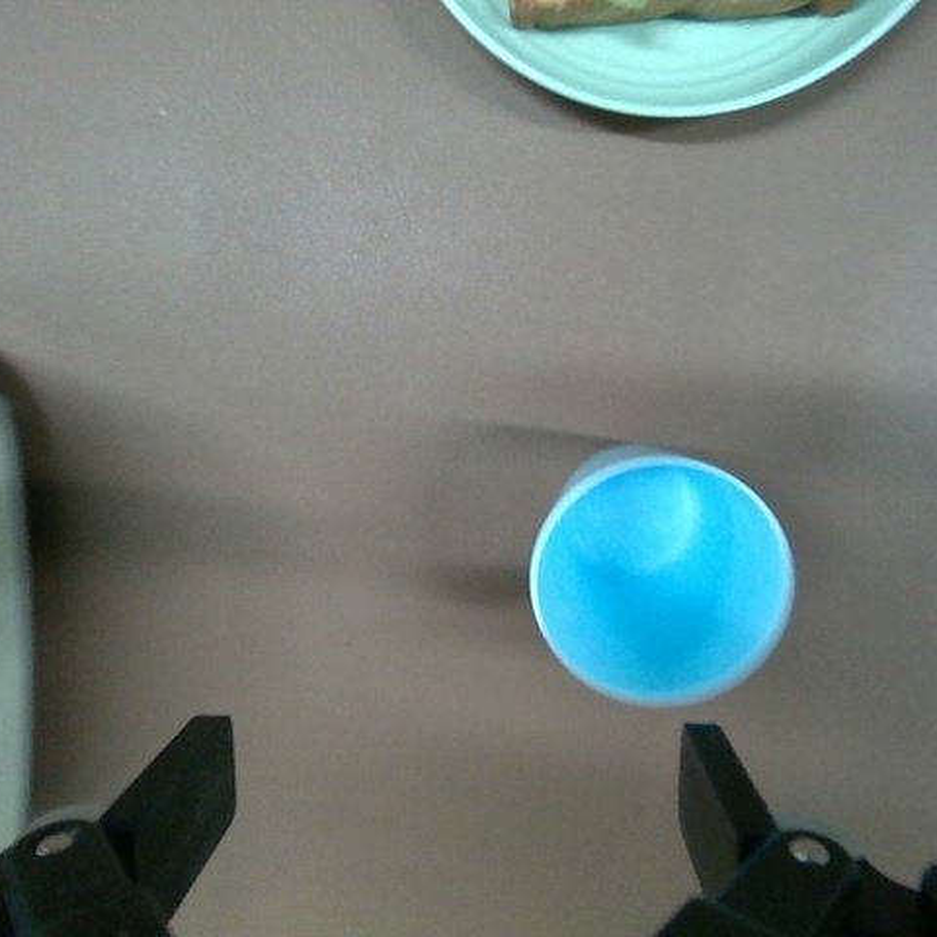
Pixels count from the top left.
Hit the sky-blue cup at (x=662, y=565) from its left side, as seen in the image: would it move toward the picture's middle?
A. yes B. no
Answer:
B
If you guide a person facing the camera toward the plate at (x=676, y=67) by clock directions, with 12 straight ahead, is it closer to 3 o'clock or 9 o'clock?
A. 9 o'clock B. 3 o'clock
Answer:
A
Would tapping the plate at (x=676, y=67) from the left move it closer to the middle of the image?
A. yes B. no
Answer:
B
